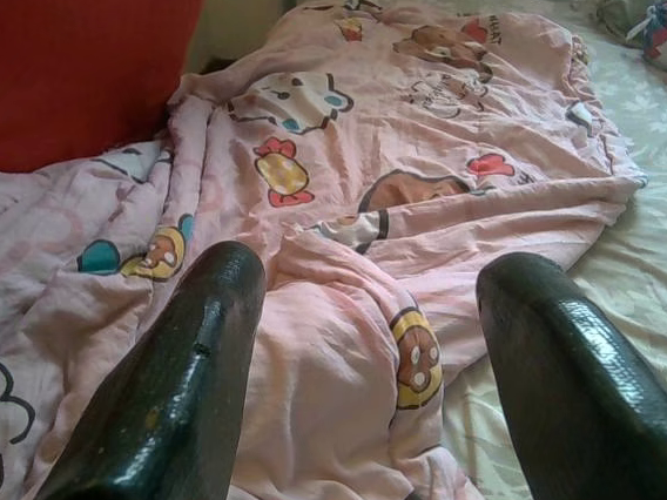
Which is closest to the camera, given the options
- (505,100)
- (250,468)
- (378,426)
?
(250,468)

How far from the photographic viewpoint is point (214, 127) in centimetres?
69.3

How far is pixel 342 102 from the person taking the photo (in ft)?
2.50

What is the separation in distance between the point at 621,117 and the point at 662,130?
2.73 inches

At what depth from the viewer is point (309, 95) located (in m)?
0.76

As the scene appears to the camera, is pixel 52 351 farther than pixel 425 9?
No

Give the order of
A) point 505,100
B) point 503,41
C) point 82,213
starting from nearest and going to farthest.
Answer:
point 82,213
point 505,100
point 503,41

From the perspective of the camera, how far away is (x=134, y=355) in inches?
2.60

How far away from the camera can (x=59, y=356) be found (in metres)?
0.37

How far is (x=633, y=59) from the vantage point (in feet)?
3.40

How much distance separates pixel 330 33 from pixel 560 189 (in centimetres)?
58.1

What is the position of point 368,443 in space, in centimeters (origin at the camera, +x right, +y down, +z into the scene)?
(2.6, 14.6, 35.6)

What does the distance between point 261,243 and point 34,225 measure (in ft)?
0.69

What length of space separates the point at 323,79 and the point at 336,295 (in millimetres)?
545

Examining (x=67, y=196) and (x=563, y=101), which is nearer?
(x=67, y=196)

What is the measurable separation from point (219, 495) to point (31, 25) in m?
0.49

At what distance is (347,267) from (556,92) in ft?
2.16

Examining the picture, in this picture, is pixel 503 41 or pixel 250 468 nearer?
pixel 250 468

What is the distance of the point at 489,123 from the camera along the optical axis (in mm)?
742

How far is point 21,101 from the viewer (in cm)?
46.1

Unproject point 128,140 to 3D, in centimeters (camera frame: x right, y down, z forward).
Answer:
(-29.7, -15.9, 68.4)

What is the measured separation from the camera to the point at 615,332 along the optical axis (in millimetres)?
68

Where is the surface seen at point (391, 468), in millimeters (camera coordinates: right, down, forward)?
(44, 166, 357)
